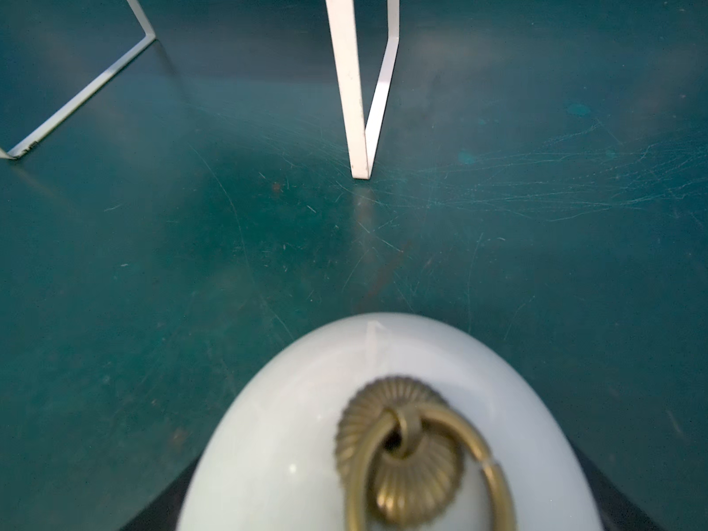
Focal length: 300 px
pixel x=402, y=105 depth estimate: 27 centimetres
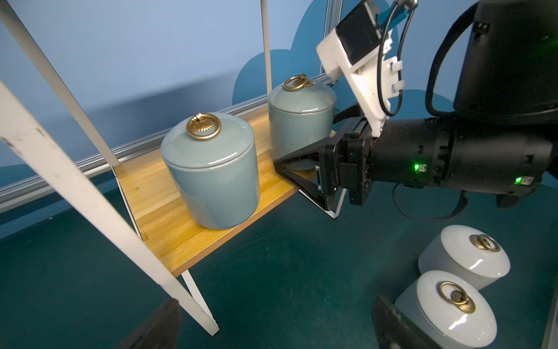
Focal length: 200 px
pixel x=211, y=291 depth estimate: 30 centimetres
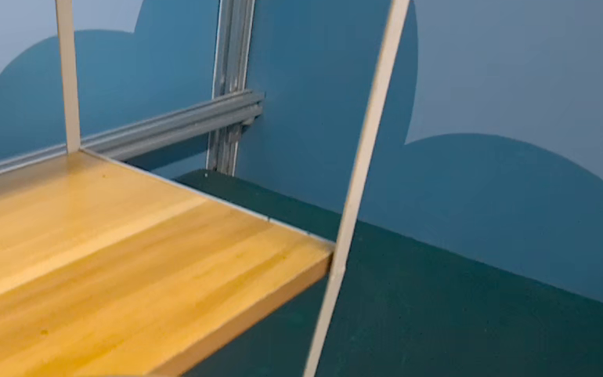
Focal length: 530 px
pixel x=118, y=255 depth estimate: 23 centimetres
